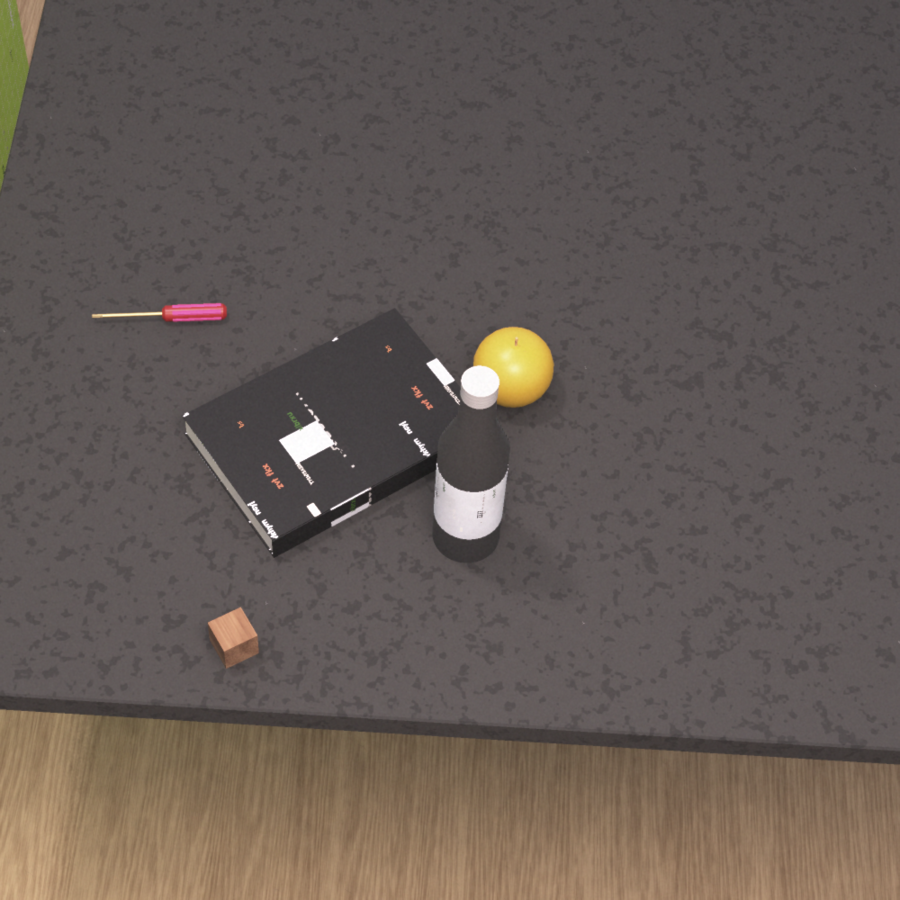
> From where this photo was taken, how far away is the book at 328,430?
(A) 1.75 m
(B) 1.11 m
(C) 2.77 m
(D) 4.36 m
A
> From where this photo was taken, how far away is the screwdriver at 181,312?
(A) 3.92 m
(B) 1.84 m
B
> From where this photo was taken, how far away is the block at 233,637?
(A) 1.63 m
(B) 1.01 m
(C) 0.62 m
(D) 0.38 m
A
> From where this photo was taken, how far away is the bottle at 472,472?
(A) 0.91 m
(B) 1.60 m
B
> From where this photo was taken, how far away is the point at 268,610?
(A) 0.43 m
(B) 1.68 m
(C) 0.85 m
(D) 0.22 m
B
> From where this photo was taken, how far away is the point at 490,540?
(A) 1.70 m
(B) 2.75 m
A
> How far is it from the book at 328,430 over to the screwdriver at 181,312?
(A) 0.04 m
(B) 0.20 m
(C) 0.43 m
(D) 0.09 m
B
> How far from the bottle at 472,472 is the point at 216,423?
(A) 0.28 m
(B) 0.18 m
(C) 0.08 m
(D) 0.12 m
A
